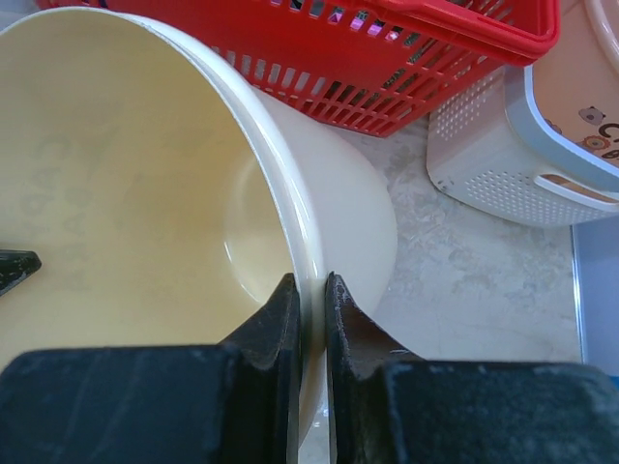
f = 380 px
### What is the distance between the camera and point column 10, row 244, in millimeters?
approx. 237 mm

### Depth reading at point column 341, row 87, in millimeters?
approx. 389 mm

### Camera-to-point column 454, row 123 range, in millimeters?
approx. 452 mm

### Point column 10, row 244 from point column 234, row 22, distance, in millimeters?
approx. 235 mm

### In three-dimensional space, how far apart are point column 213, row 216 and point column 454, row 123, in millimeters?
approx. 321 mm

